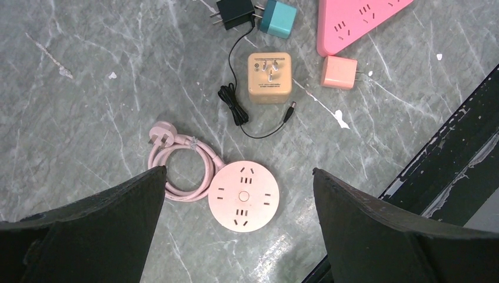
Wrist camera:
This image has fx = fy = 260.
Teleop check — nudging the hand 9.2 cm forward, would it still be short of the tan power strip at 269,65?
yes
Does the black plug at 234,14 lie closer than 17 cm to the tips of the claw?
no
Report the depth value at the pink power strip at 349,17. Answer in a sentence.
The z-distance from the camera to the pink power strip at 349,17 is 35.2 cm.
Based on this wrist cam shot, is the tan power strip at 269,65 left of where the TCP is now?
no
